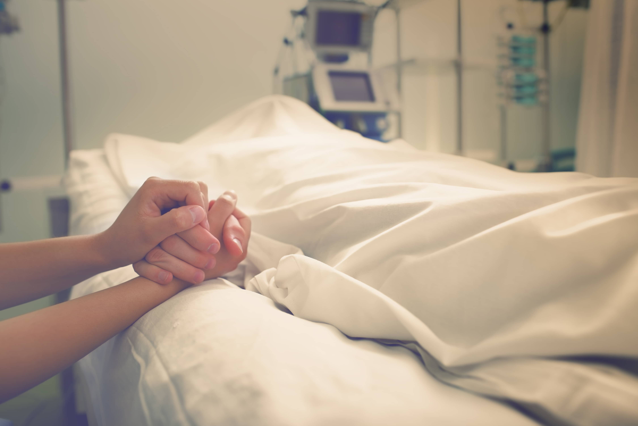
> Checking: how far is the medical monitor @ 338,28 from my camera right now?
2207 millimetres.
